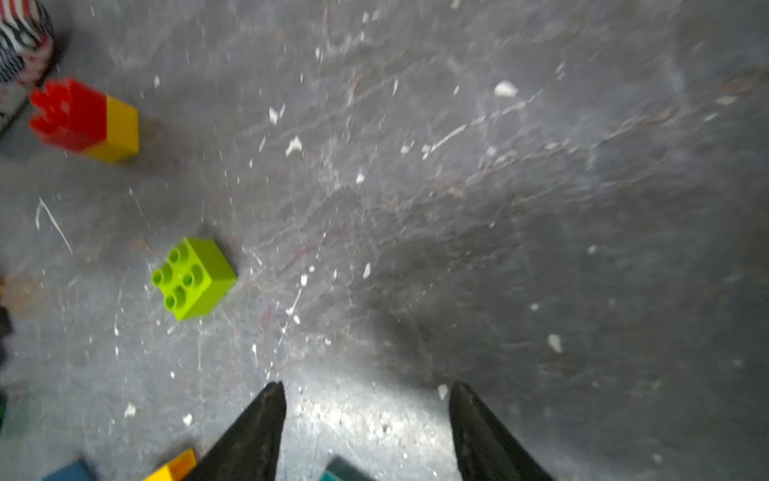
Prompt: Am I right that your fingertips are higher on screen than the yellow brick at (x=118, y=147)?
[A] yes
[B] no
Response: [B] no

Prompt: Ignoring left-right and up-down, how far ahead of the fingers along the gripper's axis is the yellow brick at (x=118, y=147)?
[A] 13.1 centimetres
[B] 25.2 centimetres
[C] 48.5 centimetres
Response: [A] 13.1 centimetres

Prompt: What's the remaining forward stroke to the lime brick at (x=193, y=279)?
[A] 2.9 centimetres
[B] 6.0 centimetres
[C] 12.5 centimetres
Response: [B] 6.0 centimetres

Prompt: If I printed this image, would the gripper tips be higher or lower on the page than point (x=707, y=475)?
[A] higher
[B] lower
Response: [A] higher

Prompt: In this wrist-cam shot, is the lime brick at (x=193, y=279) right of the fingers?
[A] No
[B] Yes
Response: [A] No

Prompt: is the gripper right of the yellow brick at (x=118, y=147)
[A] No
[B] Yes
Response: [B] Yes

